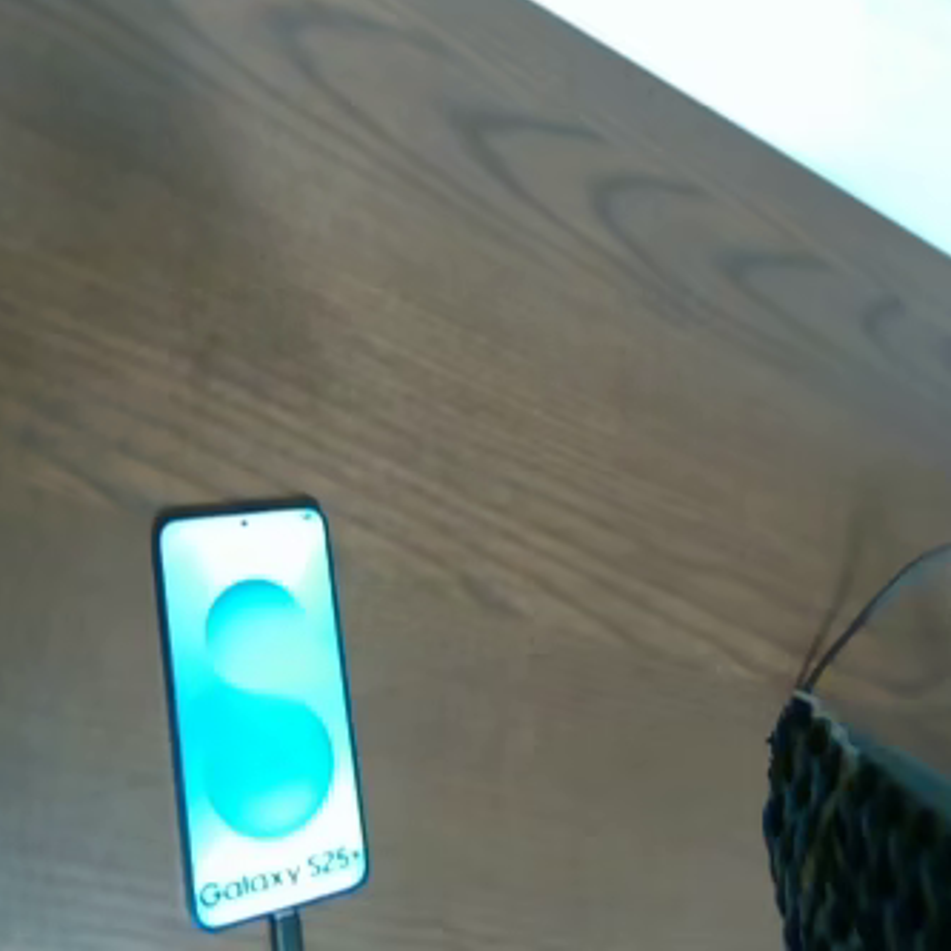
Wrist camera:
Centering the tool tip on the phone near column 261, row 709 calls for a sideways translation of 3.9 centimeters left.
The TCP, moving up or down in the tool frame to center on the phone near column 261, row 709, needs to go 18.8 centimeters down.
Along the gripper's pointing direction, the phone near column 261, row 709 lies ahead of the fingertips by 21.4 centimeters.
